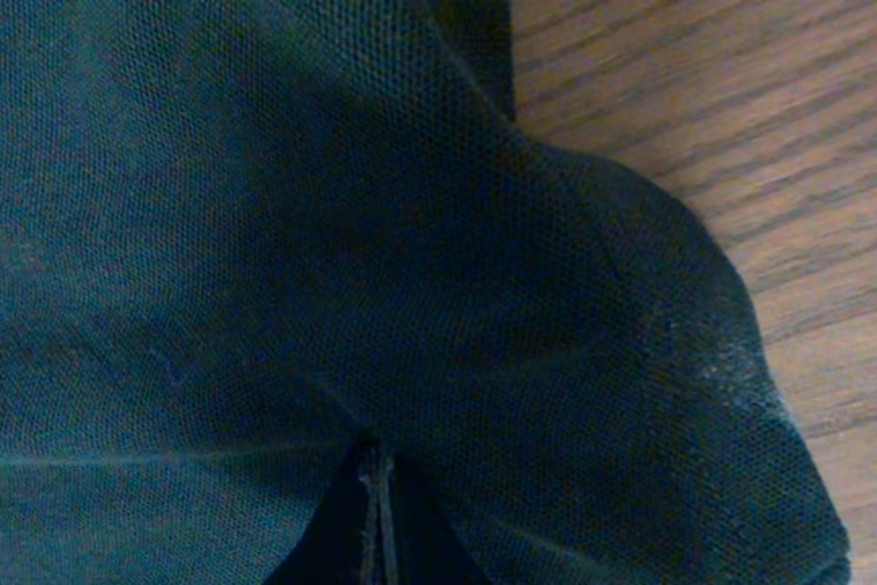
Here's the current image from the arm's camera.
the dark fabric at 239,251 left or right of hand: left
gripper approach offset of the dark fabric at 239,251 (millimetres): 11
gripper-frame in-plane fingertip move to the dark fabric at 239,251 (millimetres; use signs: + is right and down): -24, -40
